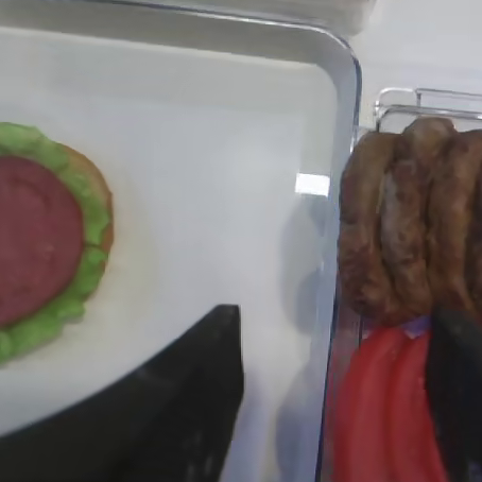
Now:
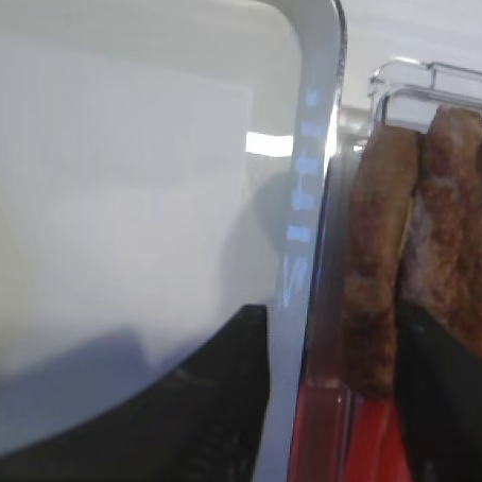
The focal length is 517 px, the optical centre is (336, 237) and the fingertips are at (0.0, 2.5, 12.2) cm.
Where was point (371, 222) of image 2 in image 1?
[352, 189]
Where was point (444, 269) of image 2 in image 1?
[405, 218]
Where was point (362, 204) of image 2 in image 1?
[348, 179]
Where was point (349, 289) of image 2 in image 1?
[341, 234]
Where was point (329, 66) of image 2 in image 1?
[349, 102]
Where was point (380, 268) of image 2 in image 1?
[359, 217]
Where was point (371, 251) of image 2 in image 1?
[352, 207]
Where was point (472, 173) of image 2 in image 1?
[435, 158]
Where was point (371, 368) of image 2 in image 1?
[359, 287]
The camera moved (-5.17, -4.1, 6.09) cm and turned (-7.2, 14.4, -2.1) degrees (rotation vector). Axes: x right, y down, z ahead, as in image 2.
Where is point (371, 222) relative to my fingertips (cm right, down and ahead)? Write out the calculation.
In image 1: (352, 189)
Lens distortion: small
Without the rotation = (352, 189) rotated by (7.2, -14.4, 2.1) degrees = (222, 118)
Shift in x = 222 - 371 = -149 px
Pixels from centre = 222 - 336 = -114 px
Depth = (focal length × move right - pixels from centre × move ahead) / shift = (517 × (-5.17) - (-114) × 6.09) / (-149) = (-2672.89 - (-694.26)) / (-149) = -1978.63 / (-149) = 13.3 cm
Right of the camera = (x - centre x) × depth / focal length = (371 - 336) × 13.3 / 517 = 0.9 cm
Down from the camera = (y - centre y) × depth / focal length = (222 - 237) × 13.3 / 517 = -0.4 cm
From the fingertips = (right, down, depth) - fingertips = (0.9, -0.4, 13.3) - (0.0, 2.5, 12.2) = (0.9, -2.9, 1.1) cm
Between the fingers? no
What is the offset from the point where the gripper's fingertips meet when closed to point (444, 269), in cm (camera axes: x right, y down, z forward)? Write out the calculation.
In image 1: (405, 218)
Lens distortion: small
Without the rotation = (405, 218) rotated by (7.2, -14.4, 2.1) degrees = (276, 152)
Shift in x = 276 - 444 = -168 px
Pixels from centre = 276 - 336 = -60 px
Depth = (focal length × move right - pixels from centre × move ahead) / shift = (517 × (-5.17) - (-60) × 6.09) / (-168) = (-2672.89 - (-365.4)) / (-168) = -2307.49 / (-168) = 13.7 cm
Right of the camera = (x - centre x) × depth / focal length = (444 - 336) × 13.7 / 517 = 2.9 cm
Down from the camera = (y - centre y) × depth / focal length = (269 - 237) × 13.7 / 517 = 0.8 cm
From the fingertips = (right, down, depth) - fingertips = (2.9, 0.8, 13.7) - (0.0, 2.5, 12.2) = (2.9, -1.7, 1.5) cm
Between the fingers? no
